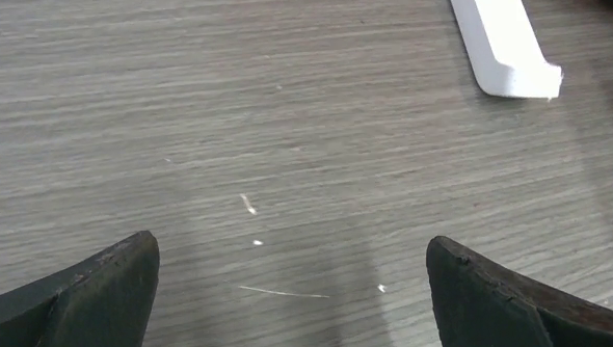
Question: Depth reading at pixel [33, 119]? (Unit: centimeters)
Answer: Measured from the camera, pixel [33, 119] is 19 cm away.

Question: i need the depth for pixel [446, 323]
(Unit: centimeters)
Answer: The distance between the lens and pixel [446, 323] is 13 cm.

Question: Work out how far pixel [65, 3] is from pixel [33, 119]. (Unit: centimeters)
Answer: distance from pixel [65, 3] to pixel [33, 119] is roughly 7 cm

Question: I'd like to know which is nearer the camera: pixel [30, 0] or pixel [254, 314].
Answer: Between pixel [30, 0] and pixel [254, 314], the lens is nearest to pixel [254, 314].

Question: is pixel [65, 3] further away than 30 cm from cam
Answer: no

Question: How far off is pixel [349, 313] from pixel [254, 314]? (Unit: centimeters)
Answer: The straight-line distance between pixel [254, 314] and pixel [349, 313] is 4 cm.

